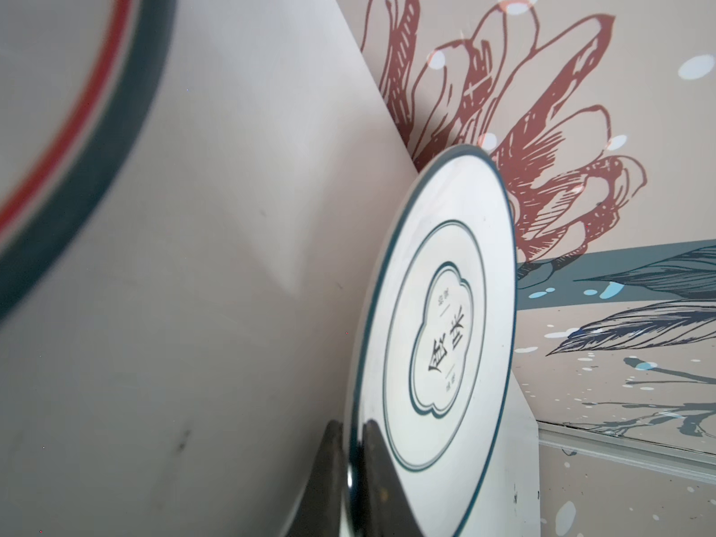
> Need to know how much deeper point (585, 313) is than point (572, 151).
about 5.5in
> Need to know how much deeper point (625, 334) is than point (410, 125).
about 6.1in
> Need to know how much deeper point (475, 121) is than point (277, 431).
about 3.2in
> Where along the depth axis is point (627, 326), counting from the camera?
about 12.4in
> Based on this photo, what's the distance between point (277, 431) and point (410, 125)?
about 6.2in
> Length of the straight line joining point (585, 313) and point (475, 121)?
about 9.8in
